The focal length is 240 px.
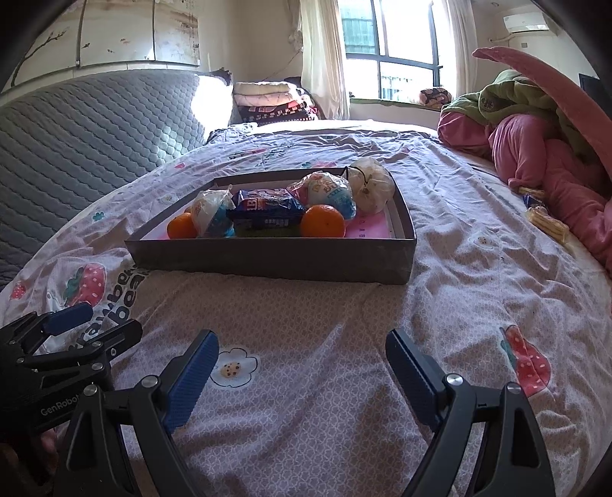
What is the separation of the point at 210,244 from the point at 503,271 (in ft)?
0.910

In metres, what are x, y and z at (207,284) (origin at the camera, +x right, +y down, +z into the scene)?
(-0.083, 0.014, 0.191)

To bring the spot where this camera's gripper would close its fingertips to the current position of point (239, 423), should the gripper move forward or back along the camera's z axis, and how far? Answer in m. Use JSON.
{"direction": "back", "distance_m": 0.028}

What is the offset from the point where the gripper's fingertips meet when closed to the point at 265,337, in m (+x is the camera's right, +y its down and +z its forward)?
(-0.026, 0.009, 0.019)

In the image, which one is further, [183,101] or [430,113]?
[430,113]

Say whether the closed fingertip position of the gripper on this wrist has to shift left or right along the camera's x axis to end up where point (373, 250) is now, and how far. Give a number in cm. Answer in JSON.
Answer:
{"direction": "right", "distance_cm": 4.8}

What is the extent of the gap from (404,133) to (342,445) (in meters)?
1.019

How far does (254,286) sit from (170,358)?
87mm

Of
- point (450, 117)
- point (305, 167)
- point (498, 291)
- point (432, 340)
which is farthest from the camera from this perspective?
point (450, 117)

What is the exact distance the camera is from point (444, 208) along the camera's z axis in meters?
0.261

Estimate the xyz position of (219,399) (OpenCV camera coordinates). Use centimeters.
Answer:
(-4.9, 7.6, 11.5)

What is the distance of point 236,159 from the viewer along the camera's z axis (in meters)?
0.581

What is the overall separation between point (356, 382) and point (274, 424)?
5.0 centimetres

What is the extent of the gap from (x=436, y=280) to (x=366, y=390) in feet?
0.349

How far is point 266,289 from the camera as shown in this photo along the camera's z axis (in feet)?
0.588

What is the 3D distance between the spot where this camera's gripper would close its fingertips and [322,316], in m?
0.028

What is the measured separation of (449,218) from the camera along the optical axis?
0.239m

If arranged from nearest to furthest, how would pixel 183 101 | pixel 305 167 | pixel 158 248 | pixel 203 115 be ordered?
pixel 158 248 → pixel 305 167 → pixel 183 101 → pixel 203 115

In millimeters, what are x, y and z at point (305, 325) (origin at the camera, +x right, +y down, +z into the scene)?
(1, 38, 151)

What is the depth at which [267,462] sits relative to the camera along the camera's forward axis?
8.2cm

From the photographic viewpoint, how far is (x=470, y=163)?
516 millimetres

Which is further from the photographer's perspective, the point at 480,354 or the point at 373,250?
the point at 373,250

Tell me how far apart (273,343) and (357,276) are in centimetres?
8.0

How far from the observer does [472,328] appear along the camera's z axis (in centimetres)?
12.4

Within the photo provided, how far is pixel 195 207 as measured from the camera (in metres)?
0.219

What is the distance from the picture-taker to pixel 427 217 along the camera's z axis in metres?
0.254

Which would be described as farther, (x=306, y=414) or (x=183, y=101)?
(x=183, y=101)
